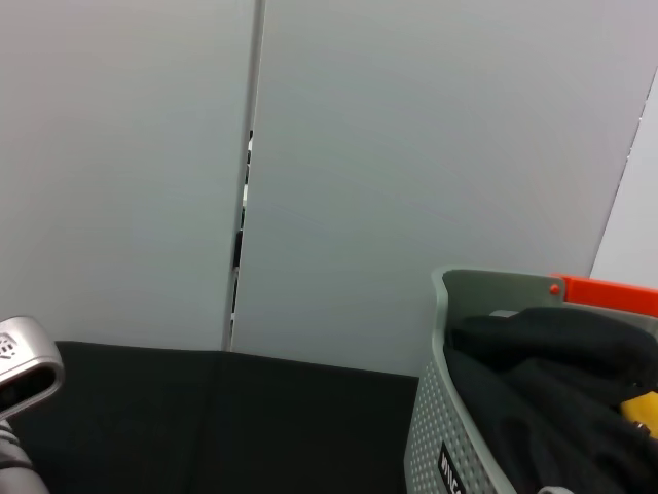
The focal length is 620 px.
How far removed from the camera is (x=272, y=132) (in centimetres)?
62.7

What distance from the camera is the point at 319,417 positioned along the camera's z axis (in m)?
0.62

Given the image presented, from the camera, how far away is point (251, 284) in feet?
2.25

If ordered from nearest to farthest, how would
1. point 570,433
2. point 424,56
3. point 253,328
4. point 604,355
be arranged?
point 570,433 → point 604,355 → point 424,56 → point 253,328

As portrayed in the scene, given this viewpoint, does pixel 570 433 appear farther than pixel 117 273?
No

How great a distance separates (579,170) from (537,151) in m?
0.05

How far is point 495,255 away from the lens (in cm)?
68.4

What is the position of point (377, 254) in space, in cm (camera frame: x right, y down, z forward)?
(4.6, 0.6, 67.8)

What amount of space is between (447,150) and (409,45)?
0.11 m

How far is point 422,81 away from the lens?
61.5cm

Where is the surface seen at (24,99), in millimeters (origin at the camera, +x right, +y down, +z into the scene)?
(-303, -145, 612)

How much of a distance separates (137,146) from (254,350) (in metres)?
0.26

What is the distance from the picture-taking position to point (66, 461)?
0.52 m

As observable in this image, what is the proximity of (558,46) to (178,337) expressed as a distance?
1.647 feet

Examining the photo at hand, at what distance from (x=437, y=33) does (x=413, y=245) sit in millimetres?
217

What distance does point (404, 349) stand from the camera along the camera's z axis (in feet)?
2.36

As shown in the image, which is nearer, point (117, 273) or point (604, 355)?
point (604, 355)

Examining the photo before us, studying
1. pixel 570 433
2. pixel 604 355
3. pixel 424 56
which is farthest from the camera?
pixel 424 56

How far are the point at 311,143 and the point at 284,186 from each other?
2.09 inches

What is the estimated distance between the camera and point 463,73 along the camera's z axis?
615mm

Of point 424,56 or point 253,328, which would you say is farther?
point 253,328

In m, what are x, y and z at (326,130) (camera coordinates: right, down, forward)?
(-0.010, -0.120, 0.628)

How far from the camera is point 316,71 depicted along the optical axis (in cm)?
60.8
